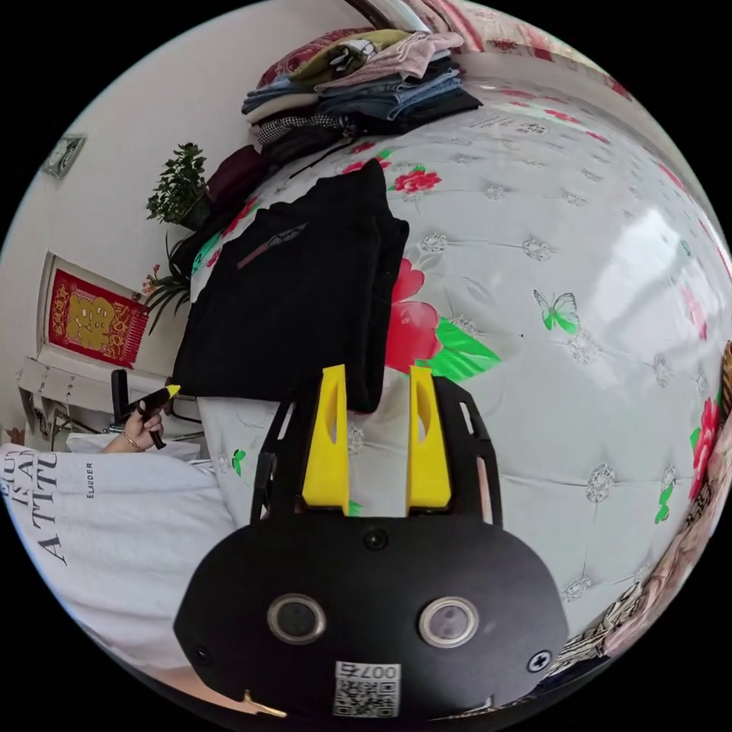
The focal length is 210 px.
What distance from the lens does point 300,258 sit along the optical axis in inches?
11.07

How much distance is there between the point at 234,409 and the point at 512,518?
0.360 meters

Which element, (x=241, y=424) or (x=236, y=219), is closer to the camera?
(x=241, y=424)

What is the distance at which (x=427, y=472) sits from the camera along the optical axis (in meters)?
0.065

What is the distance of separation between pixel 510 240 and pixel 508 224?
0.094ft

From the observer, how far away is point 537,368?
142mm

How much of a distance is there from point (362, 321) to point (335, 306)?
44mm

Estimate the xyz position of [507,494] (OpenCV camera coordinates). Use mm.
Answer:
(109, 94, 130)

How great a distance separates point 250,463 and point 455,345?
28.8 cm

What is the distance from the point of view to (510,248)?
0.172m

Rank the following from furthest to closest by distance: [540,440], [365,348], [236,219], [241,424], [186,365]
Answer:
[236,219], [186,365], [241,424], [365,348], [540,440]

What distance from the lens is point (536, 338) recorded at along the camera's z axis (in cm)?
14.7

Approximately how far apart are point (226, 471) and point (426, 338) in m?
0.344

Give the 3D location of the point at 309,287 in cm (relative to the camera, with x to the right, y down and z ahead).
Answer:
(-7.3, -10.8, 24.9)

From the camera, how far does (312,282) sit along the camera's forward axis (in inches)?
9.78

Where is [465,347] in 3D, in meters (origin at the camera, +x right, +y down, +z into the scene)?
(0.084, -0.023, 0.172)

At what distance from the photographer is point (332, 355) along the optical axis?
216mm

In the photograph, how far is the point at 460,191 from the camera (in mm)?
215

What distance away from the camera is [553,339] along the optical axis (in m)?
0.141

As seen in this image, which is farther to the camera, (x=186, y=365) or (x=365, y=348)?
(x=186, y=365)

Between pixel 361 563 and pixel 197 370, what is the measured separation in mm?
432

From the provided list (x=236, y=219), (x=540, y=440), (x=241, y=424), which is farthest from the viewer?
(x=236, y=219)

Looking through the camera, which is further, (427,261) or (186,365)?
(186,365)
